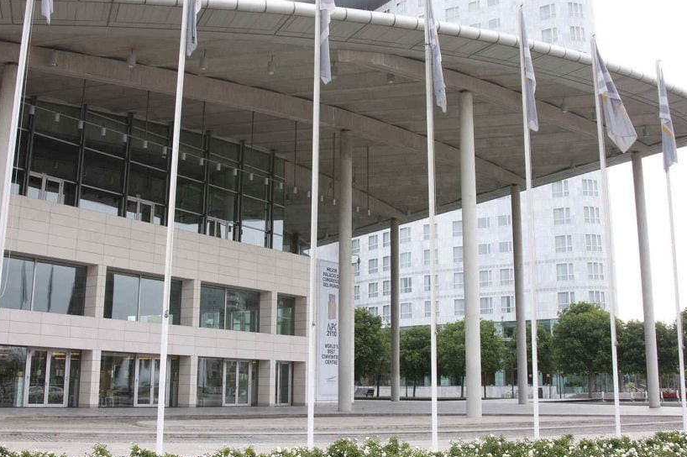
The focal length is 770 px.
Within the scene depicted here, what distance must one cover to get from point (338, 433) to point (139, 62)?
565 inches

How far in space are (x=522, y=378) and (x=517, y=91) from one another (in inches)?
628

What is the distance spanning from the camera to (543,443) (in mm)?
13020

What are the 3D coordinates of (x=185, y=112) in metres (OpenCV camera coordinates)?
(-6.48, -4.72, 31.36)

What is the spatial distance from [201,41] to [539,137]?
17.1 meters

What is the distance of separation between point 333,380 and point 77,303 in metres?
14.0

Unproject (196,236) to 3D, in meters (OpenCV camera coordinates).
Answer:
(-6.08, 0.33, 31.66)

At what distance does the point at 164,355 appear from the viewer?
12186 millimetres

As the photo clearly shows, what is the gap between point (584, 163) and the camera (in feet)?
125

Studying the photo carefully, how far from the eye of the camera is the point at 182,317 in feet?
103

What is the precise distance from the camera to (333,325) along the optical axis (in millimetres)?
38878

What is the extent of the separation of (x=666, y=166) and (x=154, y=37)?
585 inches

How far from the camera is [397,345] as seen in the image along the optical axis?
43365mm

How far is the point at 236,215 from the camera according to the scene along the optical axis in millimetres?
34522

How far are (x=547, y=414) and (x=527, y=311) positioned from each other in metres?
50.9

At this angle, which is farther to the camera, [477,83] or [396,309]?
[396,309]

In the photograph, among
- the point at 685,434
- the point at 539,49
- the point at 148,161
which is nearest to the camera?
the point at 685,434

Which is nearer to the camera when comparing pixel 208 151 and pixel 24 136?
pixel 24 136

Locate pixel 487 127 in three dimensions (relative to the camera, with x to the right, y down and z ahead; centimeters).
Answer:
(608, -427, 3246)

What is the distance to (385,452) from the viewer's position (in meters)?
11.7

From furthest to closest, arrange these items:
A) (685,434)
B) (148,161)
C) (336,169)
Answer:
(336,169) → (148,161) → (685,434)

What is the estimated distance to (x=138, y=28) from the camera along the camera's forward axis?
21354 millimetres

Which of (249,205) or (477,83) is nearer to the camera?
(477,83)
